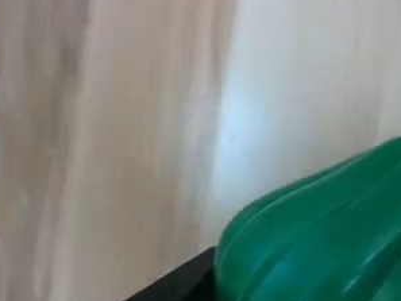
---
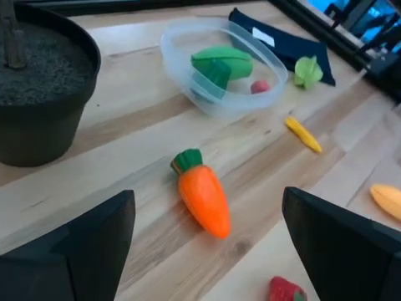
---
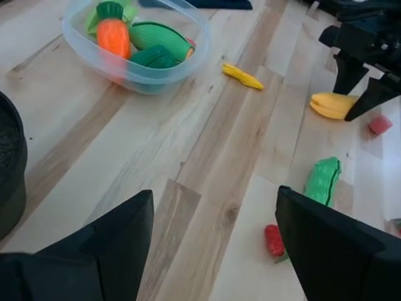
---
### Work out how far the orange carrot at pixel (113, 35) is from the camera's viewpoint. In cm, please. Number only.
31.6

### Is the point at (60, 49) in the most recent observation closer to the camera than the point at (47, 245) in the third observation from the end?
No

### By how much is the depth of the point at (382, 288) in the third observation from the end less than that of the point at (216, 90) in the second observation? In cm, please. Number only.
26.4

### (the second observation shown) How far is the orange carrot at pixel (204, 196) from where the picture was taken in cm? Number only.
25.3

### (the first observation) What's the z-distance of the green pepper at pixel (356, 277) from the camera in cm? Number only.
6.8

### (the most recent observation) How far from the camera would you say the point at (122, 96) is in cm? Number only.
33.2

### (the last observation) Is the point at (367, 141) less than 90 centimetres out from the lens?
Yes

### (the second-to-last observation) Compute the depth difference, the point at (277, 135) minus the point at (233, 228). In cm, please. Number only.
11.8

